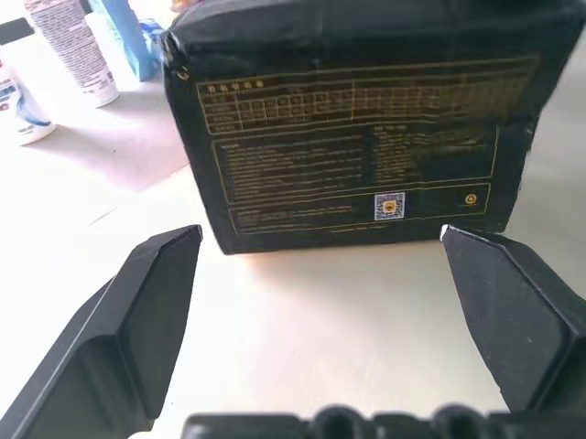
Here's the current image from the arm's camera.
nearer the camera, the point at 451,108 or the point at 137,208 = the point at 451,108
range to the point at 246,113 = 153mm
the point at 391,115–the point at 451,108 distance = 25mm
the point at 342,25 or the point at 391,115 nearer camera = the point at 342,25
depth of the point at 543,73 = 140mm
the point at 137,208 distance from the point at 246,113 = 172mm
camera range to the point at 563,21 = 129mm
